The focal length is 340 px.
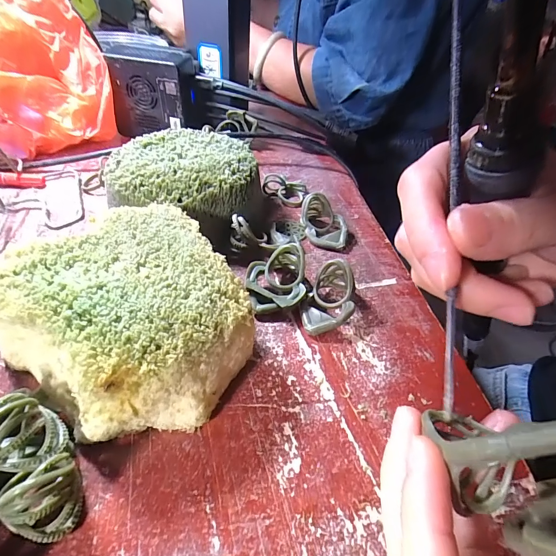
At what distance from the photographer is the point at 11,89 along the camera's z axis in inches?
11.08

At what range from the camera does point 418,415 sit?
0.369 feet

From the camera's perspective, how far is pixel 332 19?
39.4 cm

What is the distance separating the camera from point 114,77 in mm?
310

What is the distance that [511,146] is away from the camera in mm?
104

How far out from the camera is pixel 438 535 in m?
0.082

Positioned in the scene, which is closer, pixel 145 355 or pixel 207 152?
pixel 145 355

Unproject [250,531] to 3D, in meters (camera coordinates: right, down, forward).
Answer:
(-0.010, 0.091, 0.121)

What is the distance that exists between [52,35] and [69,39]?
0.57 inches

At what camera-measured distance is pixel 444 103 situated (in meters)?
0.517

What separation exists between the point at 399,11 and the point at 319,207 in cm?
27.0

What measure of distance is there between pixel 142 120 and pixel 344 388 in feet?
1.053

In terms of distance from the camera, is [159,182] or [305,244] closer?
[159,182]

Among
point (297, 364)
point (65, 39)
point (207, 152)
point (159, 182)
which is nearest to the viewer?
point (297, 364)

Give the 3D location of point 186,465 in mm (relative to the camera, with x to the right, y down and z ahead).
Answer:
(-37, 75, 135)

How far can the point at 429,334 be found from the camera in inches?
7.50

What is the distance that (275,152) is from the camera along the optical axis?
1.154 feet

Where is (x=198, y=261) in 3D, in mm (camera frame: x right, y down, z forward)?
(-38, -8, 160)

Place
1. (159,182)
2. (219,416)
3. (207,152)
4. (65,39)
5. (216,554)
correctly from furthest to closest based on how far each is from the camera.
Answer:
(65,39)
(207,152)
(159,182)
(219,416)
(216,554)

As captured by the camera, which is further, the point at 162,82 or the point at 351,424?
the point at 162,82

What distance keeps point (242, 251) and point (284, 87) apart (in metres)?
0.350

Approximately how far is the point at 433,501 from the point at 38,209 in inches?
11.60

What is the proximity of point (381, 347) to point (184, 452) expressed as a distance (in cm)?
11.0
